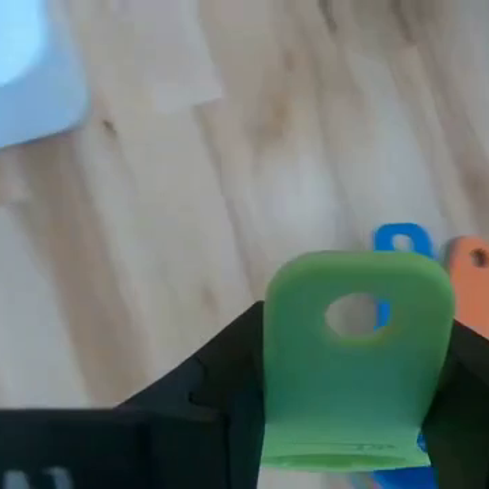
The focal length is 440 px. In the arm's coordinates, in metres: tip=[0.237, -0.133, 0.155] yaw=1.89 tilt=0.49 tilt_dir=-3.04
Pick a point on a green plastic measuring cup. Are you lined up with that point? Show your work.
Green plastic measuring cup: pixel (357, 356)
Where the gripper would land: (332, 321)
Gap right in the picture ≈ -0.001 m
Gap up in the picture ≈ -0.005 m
Picture right, in the arm's axes = (cos(yaw), sin(yaw)) = (cos(1.89), sin(1.89)) = (-0.314, 0.949)
Picture up, in the arm's axes = (-sin(yaw), cos(yaw)) = (-0.949, -0.314)
Move = gap right × picture right + gap up × picture up = -0.001 × (-0.314, 0.949) + (-0.005) × (-0.949, -0.314) = (0.005, 0.001) m
New position = tip + move = (0.237, -0.133) + (0.005, 0.001) = (0.242, -0.132) m
Distance to move = √(0.005² + 0.001²) = 0.005 m
Lined up (within 0.02 m)? 0.005 < 0.02, so yes
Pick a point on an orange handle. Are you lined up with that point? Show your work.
Orange handle: pixel (476, 276)
Where the gripper would land: (332, 321)
Gap right in the picture ≈ 0.093 m
Gap up in the picture ≈ 0.017 m
Picture right, in the arm's axes = (cos(yaw), sin(yaw)) = (cos(1.89), sin(1.89)) = (-0.314, 0.949)
Picture up, in the arm's axes = (-sin(yaw), cos(yaw)) = (-0.949, -0.314)
Move = gap right × picture right + gap up × picture up = 0.093 × (-0.314, 0.949) + 0.017 × (-0.949, -0.314) = (-0.045, 0.083) m
New position = tip + move = (0.237, -0.133) + (-0.045, 0.083) = (0.192, -0.050) m
Distance to move = √((-0.045)² + 0.083²) = 0.094 m
Lined up (within 0.02 m)? 0.094 ≥ 0.02, so no
